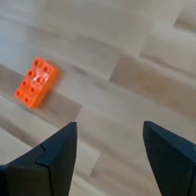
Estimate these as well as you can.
Q: Along the line the hand is pointing, how far ahead of the fingertips does the red-orange block @ [36, 82] lie in inches? Reply in plain English.
A: Along the tool axis, the red-orange block @ [36, 82] sits beyond the tool tip by 5.0 inches.
Q: Relative to where the hand is now, is the red-orange block @ [36, 82] left or right? Reply in plain English.
A: Compared with the jaws, the red-orange block @ [36, 82] is off to the left.
